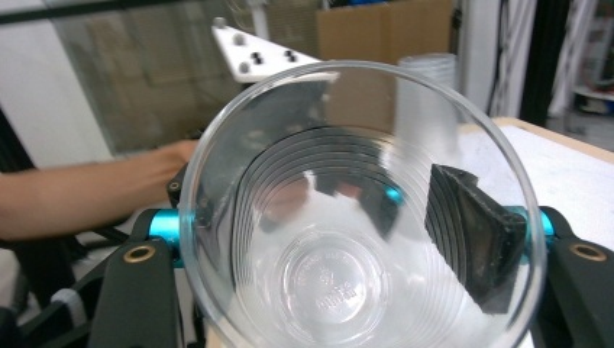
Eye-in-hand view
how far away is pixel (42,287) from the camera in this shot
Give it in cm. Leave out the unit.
46.0
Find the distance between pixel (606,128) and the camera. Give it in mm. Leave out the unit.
2005
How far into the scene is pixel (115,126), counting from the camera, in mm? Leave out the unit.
2248
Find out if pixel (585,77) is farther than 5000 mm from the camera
Nope
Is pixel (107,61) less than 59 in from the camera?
Nope
